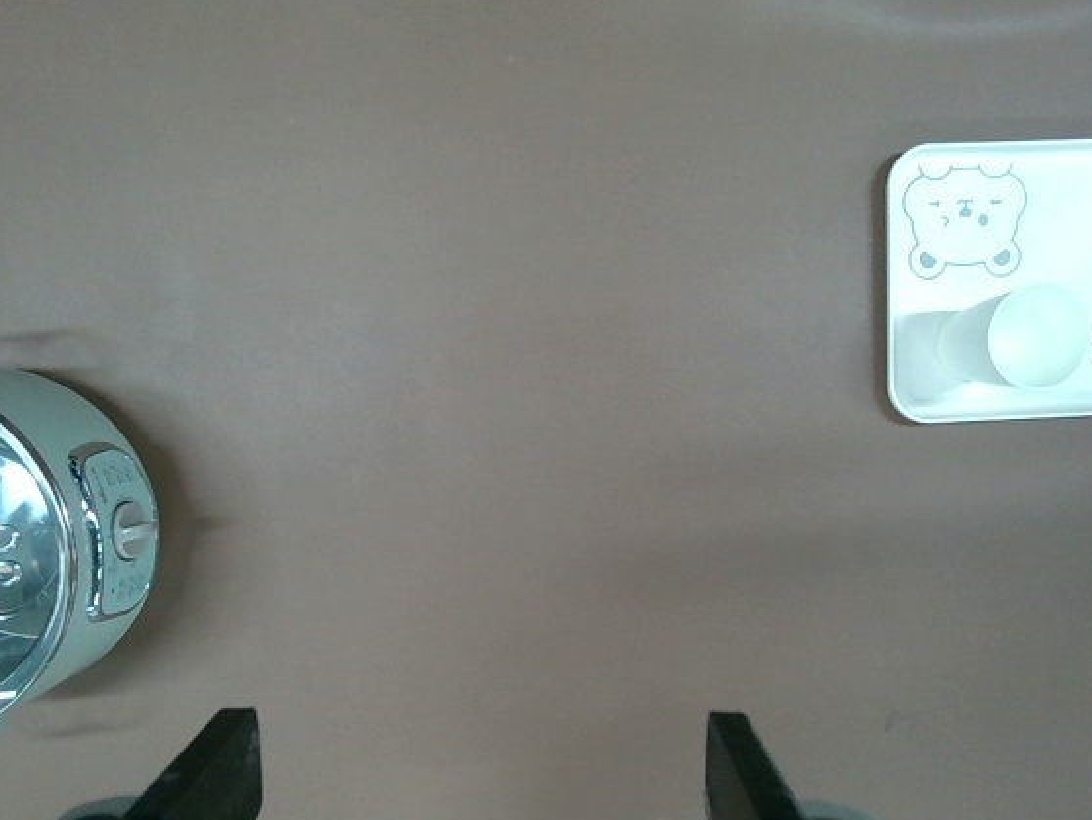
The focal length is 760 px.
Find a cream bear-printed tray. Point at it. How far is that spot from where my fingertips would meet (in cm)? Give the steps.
Where the fingertips would meet: at (483, 753), depth ≈ 16.4 cm
Cream bear-printed tray: at (1018, 241), depth ≈ 61.4 cm
Ahead = object depth - fingertip depth = 61.4 - 16.4 = 45.0 cm
Right of the fingertips ≈ 40.9 cm
Down from the fingertips ≈ -24.6 cm
Total distance = √(ahead² + right² + down²) = √(45.0² + 40.9² + (-24.6)²) = 65.6 cm
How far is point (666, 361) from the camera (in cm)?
61.2
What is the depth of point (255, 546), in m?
0.613
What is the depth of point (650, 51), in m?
0.591
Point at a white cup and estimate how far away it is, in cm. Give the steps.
Location: (1022, 339)
Opposite edges: (1012, 292), (1012, 386)
Span in the image = 386 - 292 = 94 px
Physical span ≈ 6.6 cm
Distance = focal length × physical span / span in the image = 760 × 6.6 / 94 = 53.4 cm
